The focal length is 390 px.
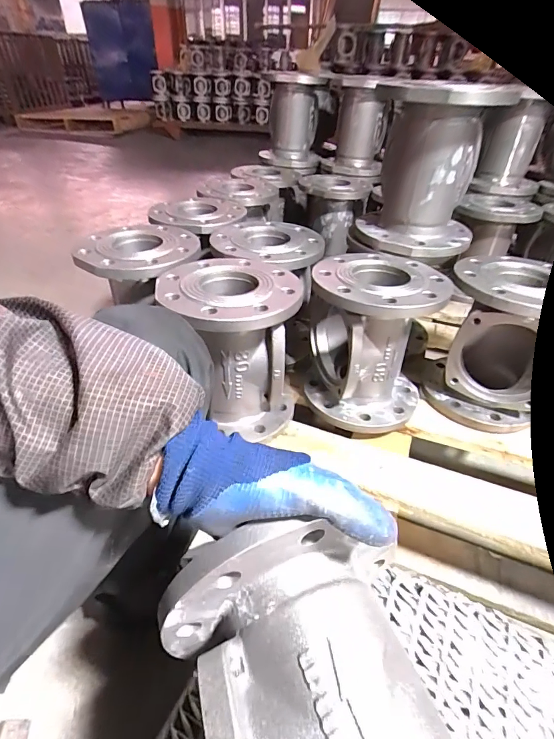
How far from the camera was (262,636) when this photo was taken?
0.812ft

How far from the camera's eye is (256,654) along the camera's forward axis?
24.3cm

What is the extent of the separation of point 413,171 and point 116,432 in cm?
61.2

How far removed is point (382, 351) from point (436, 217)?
256mm

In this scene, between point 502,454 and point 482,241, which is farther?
point 482,241

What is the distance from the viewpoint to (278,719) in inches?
8.47

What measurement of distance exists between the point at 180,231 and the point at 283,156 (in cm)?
58.8

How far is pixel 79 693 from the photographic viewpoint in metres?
0.497

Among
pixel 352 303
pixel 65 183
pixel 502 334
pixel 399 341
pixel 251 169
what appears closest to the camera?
pixel 352 303

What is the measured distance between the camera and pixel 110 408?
0.216 meters

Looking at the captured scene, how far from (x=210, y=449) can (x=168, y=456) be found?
2.5cm

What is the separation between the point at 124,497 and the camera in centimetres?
22.4

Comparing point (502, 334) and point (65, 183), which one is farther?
point (65, 183)

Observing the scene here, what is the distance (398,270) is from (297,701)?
51.5 centimetres

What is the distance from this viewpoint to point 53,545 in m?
0.256

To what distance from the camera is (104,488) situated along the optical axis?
0.233 metres

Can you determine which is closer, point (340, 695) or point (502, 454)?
point (340, 695)

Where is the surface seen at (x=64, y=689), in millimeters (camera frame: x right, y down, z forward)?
(-269, 406, 496)

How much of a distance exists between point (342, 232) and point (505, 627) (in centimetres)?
89.6

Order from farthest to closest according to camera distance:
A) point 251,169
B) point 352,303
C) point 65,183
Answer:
1. point 65,183
2. point 251,169
3. point 352,303

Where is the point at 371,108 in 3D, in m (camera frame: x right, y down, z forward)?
(0.237, -0.657, 0.986)

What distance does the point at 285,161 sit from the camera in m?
1.116

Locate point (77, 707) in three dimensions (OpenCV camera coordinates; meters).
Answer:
(-0.247, 0.419, 0.485)
